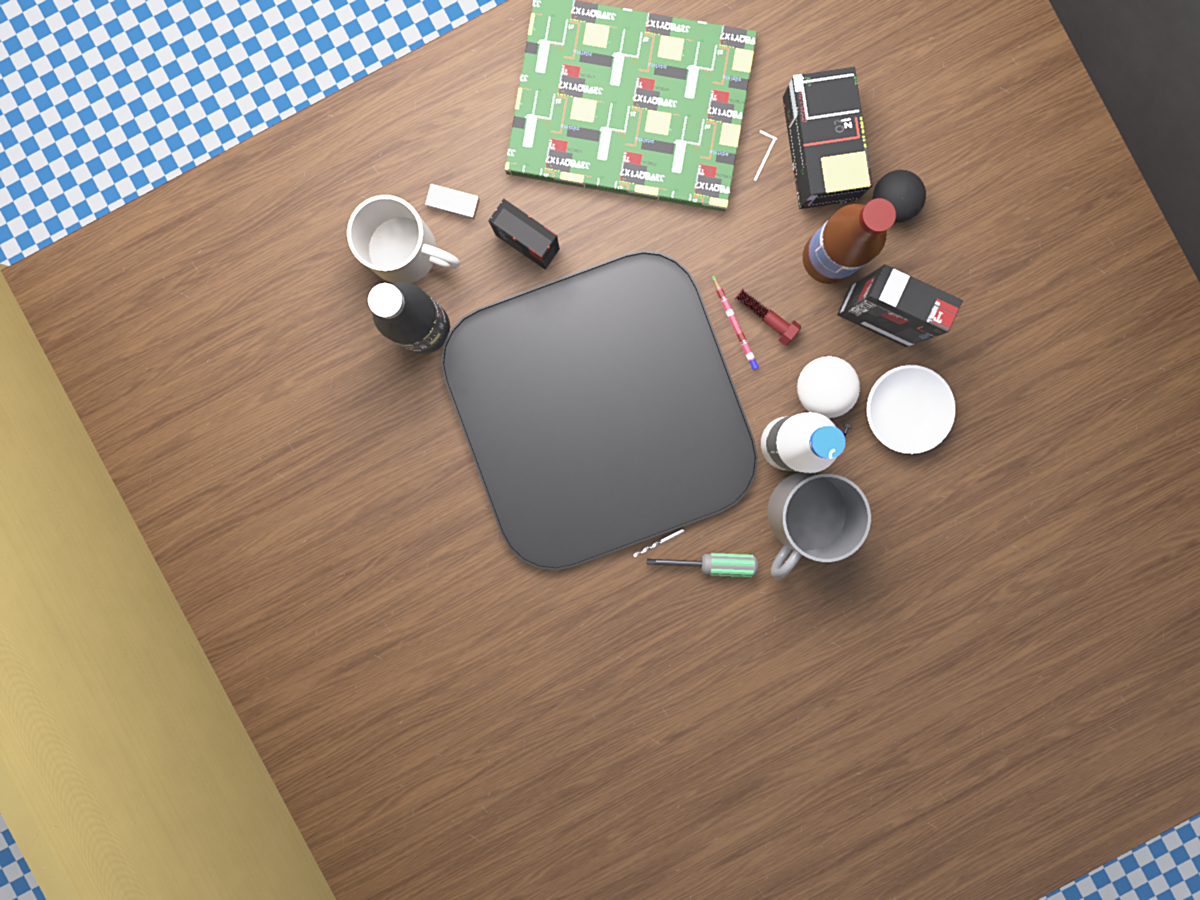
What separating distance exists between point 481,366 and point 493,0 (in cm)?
88.4

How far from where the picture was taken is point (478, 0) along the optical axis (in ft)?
6.195

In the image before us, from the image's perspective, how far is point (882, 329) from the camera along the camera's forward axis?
4.102ft

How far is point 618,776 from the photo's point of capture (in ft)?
4.220

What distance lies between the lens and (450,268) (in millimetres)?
1255

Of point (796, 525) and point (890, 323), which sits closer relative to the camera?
point (890, 323)

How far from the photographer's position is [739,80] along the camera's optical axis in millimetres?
1262

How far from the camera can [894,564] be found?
1.286m

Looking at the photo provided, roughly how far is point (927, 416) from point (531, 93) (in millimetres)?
564

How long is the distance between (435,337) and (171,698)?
45.2 cm

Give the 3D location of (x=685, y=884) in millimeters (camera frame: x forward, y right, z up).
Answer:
(1286, 95, -485)

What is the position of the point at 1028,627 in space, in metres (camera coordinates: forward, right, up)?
(1.286, 0.478, -0.198)

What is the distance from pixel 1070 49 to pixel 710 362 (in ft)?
1.749

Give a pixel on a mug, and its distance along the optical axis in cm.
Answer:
(395, 240), 128.2 cm

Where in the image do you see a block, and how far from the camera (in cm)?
[452,201], 126.9 cm

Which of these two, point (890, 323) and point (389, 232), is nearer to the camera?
point (890, 323)

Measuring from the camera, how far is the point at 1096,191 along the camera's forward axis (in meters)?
1.286

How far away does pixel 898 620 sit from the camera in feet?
4.220
